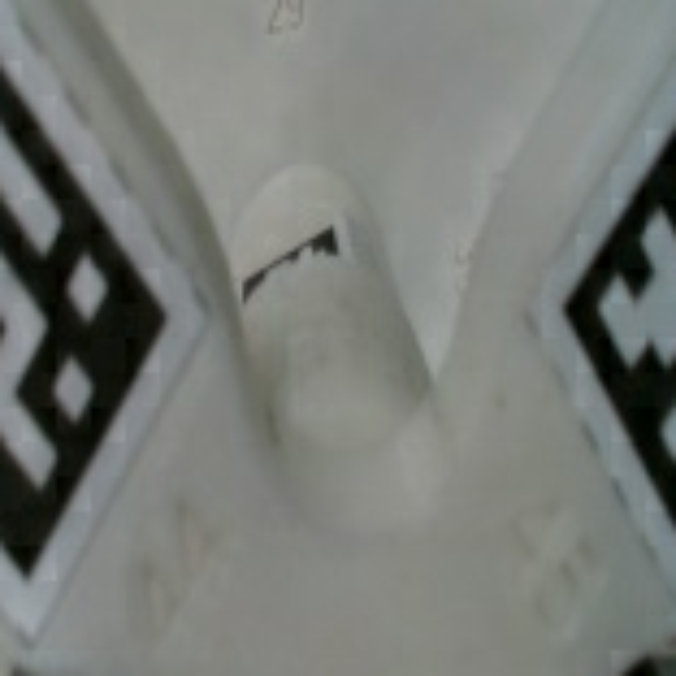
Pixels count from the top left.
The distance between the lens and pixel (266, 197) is 17.0 cm.
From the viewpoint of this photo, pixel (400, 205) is 17.5 cm away.
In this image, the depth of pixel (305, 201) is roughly 16.7 cm.
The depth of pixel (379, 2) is 16.5 cm.
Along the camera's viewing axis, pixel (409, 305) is 18.0 cm out.
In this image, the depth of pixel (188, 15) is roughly 16.2 cm.
